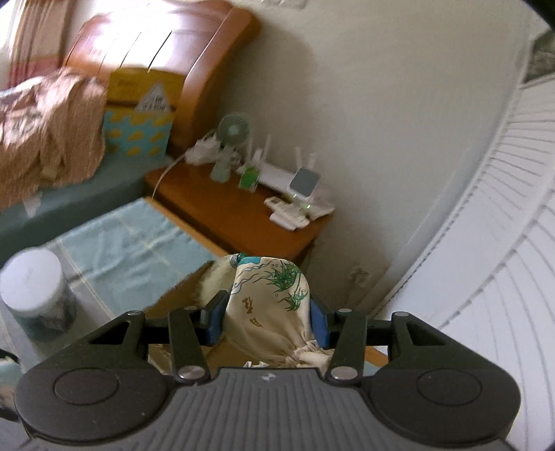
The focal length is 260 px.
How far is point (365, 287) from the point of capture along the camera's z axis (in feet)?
3.078

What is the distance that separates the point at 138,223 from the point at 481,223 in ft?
2.308

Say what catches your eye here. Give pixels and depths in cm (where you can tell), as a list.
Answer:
- jar (33, 298)
- printed pouch (269, 312): 12.1 cm

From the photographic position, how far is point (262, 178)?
0.809 m

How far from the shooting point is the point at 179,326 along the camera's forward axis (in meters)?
0.080

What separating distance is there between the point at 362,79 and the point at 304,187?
1.355 feet

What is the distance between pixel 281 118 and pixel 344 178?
0.307 metres

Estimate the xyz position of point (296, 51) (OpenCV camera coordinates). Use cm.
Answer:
(9.6, -63.8, 71.5)

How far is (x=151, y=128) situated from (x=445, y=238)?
976mm

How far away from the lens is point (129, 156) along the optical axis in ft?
2.482

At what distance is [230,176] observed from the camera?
32.08 inches

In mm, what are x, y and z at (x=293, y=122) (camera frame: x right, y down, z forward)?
(88, -401, 831)

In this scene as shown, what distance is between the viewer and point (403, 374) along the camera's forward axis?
51 mm

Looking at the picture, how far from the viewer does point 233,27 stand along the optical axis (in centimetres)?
65.7

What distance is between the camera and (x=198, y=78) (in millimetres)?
715

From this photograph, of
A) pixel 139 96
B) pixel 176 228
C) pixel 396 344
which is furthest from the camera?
pixel 139 96

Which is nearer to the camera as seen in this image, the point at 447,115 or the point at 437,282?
the point at 437,282

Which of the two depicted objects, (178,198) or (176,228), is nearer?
(176,228)
